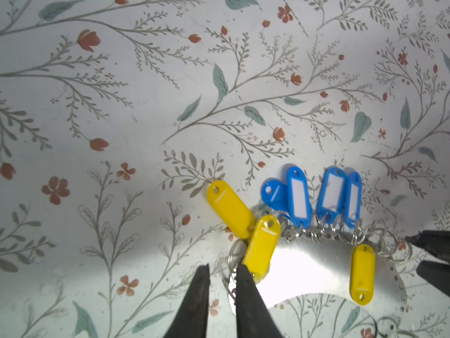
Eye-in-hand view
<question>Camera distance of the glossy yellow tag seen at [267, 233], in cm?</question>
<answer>14.7 cm</answer>
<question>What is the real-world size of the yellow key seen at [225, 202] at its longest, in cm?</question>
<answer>4.5 cm</answer>
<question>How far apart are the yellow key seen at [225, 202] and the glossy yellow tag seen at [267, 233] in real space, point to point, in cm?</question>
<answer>3.9 cm</answer>
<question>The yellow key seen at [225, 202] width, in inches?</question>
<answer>0.8 in</answer>
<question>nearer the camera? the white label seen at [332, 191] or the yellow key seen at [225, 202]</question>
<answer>the yellow key</answer>
